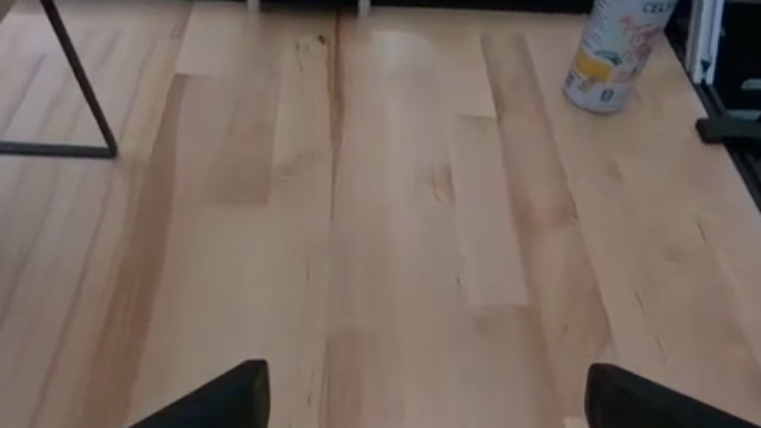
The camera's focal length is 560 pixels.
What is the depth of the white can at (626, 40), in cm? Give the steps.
True span ~ 5.4 cm
Edge pixels: (587, 22), (650, 51)
Apparent span = sqrt((650 - 587)**2 + (51 - 22)**2) = 69 px
Depth = focal length * true span / apparent span = 560 * 5.4 / 69 = 43.8 cm
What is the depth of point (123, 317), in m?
0.35
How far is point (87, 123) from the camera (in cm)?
44.0
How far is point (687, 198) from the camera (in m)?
0.44
